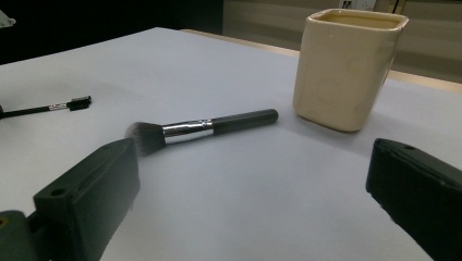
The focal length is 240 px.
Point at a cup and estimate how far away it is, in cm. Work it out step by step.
Pixel: (350, 36)
Endpoints: (301, 47), (385, 79)
Apparent span = sqrt((385 - 301)^2 + (79 - 47)^2) = 90 px
Physical span ≈ 8.3 cm
Depth = focal length * physical span / apparent span = 240 * 8.3 / 90 = 22.1 cm
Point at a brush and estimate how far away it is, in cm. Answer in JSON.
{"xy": [153, 136], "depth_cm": 22.6}
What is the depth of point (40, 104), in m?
0.317
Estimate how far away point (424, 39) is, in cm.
116.8
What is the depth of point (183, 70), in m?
0.406
